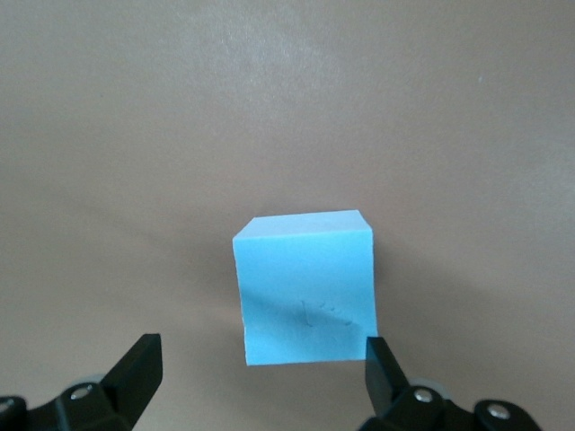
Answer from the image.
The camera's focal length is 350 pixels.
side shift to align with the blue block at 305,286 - right: 1.8 centimetres
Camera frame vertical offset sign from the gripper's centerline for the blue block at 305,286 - up
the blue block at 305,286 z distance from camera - 14.8 centimetres
